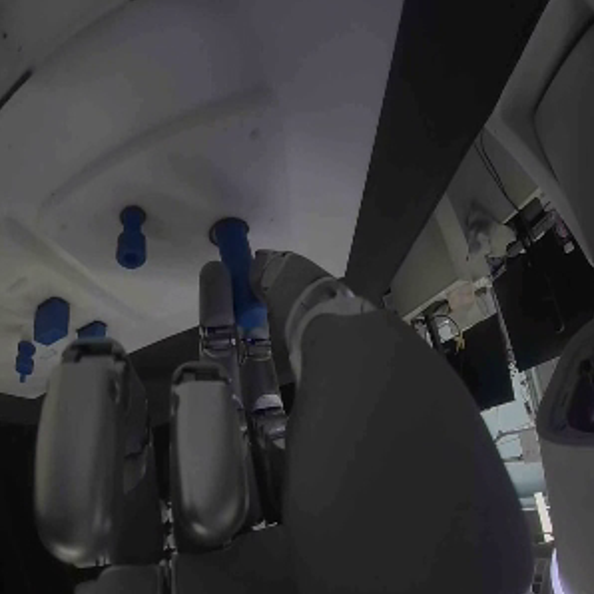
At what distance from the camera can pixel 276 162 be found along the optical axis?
0.403ft

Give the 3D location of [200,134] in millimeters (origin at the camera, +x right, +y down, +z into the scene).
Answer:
(-38, -53, 98)

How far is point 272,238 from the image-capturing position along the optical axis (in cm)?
16.8

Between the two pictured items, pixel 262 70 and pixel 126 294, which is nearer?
pixel 262 70

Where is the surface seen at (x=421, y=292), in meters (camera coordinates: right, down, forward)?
(0.566, -0.033, 1.150)

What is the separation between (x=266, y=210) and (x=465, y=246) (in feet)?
3.544

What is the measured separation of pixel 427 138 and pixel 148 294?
0.188m

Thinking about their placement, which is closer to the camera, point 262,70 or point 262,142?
point 262,70

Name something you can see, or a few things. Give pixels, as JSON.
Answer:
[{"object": "slim blue peg", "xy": [244, 280]}]

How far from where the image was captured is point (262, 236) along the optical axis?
163 millimetres

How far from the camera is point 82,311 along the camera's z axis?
0.149 meters

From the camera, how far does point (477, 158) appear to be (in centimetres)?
75.8

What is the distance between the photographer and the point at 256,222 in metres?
0.151

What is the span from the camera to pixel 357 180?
6.00 inches

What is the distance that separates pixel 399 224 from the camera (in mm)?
204

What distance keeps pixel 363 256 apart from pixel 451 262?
985mm

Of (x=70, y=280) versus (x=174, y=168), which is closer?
(x=174, y=168)
